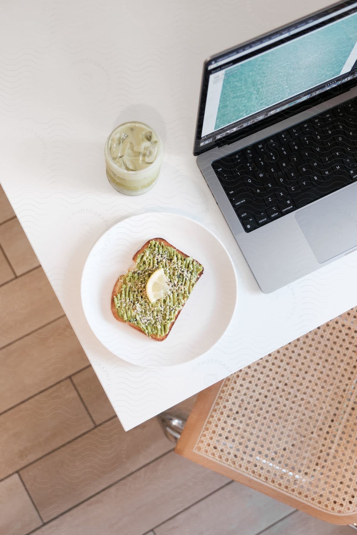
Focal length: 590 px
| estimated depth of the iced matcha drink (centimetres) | 81.4 |
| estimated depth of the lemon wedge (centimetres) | 84.5 |
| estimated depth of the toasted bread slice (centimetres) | 84.2 |
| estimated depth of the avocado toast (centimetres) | 84.5 |
